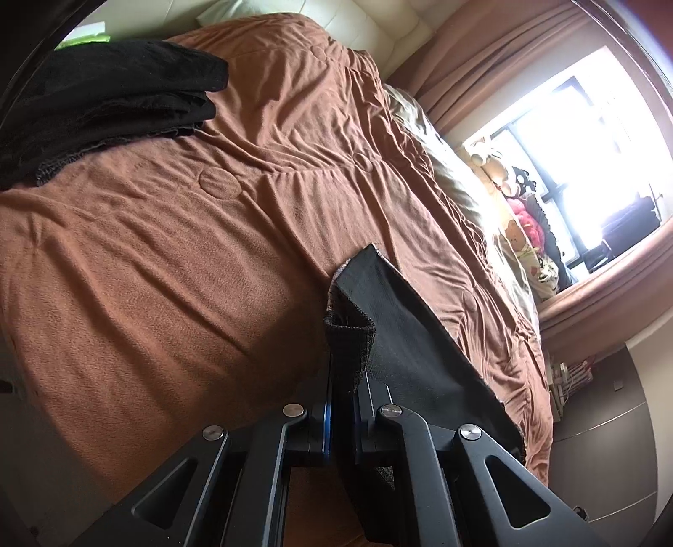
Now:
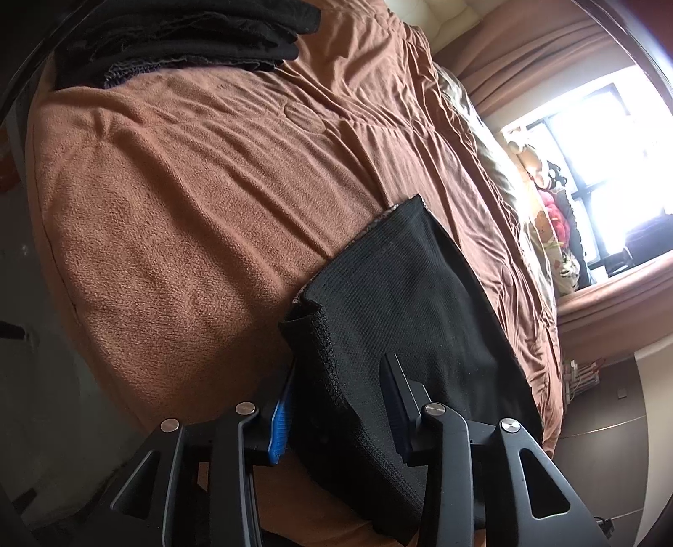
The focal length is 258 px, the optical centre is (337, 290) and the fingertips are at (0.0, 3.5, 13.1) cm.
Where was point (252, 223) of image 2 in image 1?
[154, 316]
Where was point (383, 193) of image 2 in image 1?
[303, 250]
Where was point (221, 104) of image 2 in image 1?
[133, 190]
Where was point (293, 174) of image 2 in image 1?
[197, 255]
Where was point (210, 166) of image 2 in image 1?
[120, 264]
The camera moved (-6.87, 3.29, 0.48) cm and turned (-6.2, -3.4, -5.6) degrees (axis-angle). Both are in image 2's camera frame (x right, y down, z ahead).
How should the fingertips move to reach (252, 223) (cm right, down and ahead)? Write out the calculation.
Match in image 1: (154, 316)
Lens distortion: too large to triangulate
Depth ≈ 15.6 cm
Right of the camera ≈ -5.5 cm
Down from the camera ≈ -4.3 cm
From the fingertips = (right, down, depth) - fingertips = (-5.5, -4.3, 15.6) - (0.0, 3.5, 13.1) = (-5.5, -7.8, 2.5) cm
Is that point where the fingertips would close? no
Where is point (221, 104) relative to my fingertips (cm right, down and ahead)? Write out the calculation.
Match in image 1: (133, 190)
Lens distortion: too large to triangulate
Depth ≈ 16.5 cm
Right of the camera ≈ -10.1 cm
Down from the camera ≈ -16.2 cm
From the fingertips = (right, down, depth) - fingertips = (-10.1, -16.2, 16.5) - (0.0, 3.5, 13.1) = (-10.1, -19.7, 3.4) cm
Is that point where the fingertips would close? no
